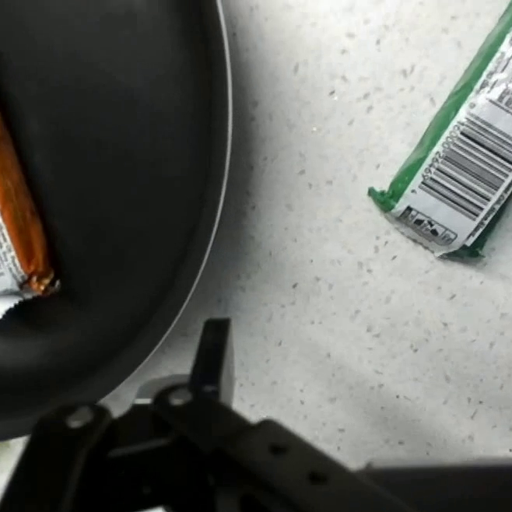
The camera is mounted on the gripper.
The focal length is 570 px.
The answer for where the round black metal pan located at (x=106, y=67) is vertically in the image relative to the barcode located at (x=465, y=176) is up.
If the robot picked up the barcode, it would carry it to the round black metal pan located at (x=106, y=67) by moving it to the left in the frame.
